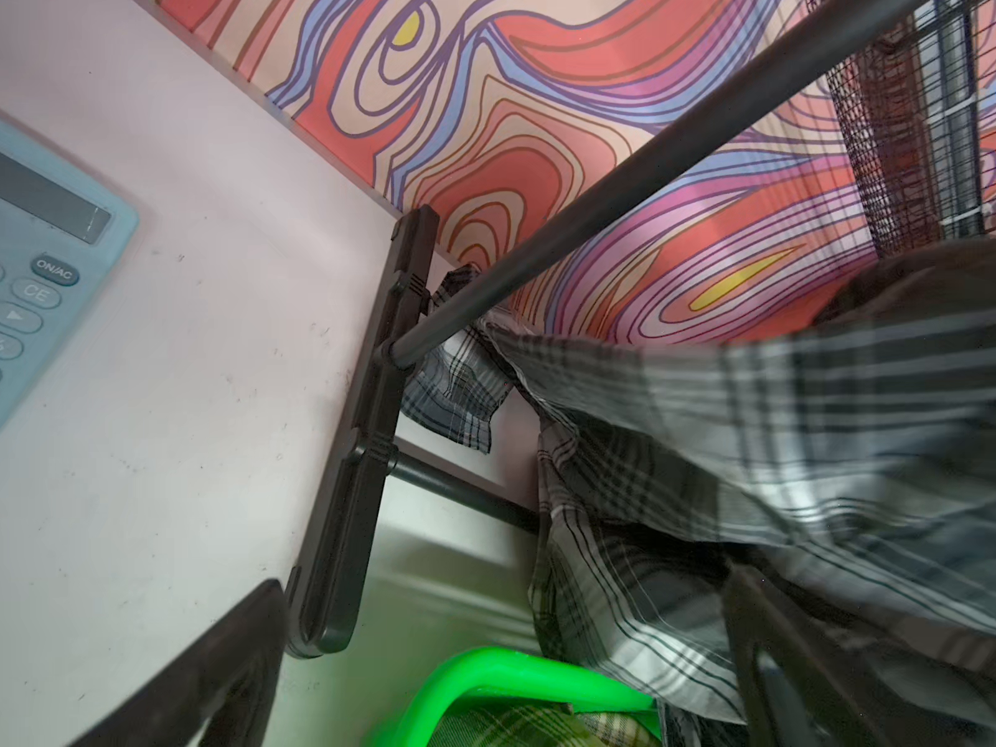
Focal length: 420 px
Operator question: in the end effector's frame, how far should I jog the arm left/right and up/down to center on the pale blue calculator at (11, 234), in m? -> left by 0.234m, up by 0.050m
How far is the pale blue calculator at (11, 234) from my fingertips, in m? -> 0.281m
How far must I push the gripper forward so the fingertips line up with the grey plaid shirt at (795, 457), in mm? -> 74mm
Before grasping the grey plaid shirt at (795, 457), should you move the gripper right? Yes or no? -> yes
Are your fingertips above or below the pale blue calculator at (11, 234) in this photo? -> below
